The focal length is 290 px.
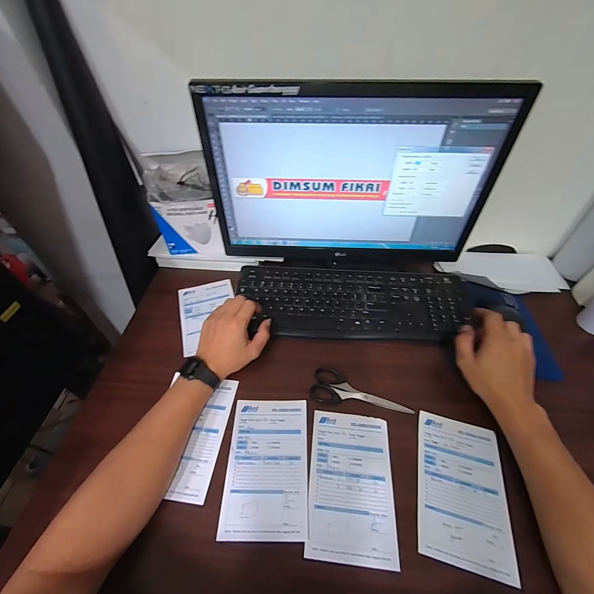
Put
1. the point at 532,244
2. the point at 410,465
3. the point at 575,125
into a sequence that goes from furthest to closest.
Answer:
the point at 532,244
the point at 575,125
the point at 410,465

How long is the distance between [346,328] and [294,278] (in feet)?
0.478

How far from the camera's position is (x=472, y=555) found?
0.323 m

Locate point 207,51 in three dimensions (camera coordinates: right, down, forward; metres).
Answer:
(-0.160, -0.437, 0.507)

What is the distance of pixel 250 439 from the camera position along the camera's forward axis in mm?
403

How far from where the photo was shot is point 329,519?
0.344 m

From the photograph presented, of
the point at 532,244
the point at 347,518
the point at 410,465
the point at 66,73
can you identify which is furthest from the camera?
the point at 532,244

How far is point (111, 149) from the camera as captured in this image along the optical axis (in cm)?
49.9

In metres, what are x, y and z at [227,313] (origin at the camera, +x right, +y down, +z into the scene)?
(-0.109, 0.026, 0.446)

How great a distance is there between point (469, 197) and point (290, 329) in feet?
1.180

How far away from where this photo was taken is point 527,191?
599 mm

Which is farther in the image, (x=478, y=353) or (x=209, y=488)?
(x=478, y=353)

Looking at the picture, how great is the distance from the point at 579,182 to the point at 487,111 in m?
0.328

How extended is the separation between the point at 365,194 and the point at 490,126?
17.9 cm

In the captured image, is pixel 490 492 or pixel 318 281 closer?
pixel 490 492

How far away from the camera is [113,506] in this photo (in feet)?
0.990

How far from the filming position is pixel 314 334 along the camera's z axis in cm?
50.7

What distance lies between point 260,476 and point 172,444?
0.120 m

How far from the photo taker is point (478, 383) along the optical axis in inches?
16.08

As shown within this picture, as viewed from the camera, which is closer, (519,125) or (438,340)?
(519,125)

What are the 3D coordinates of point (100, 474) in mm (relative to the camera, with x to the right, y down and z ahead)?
(-220, 199, 319)

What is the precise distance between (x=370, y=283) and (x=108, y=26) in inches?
23.16

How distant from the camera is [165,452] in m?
0.353
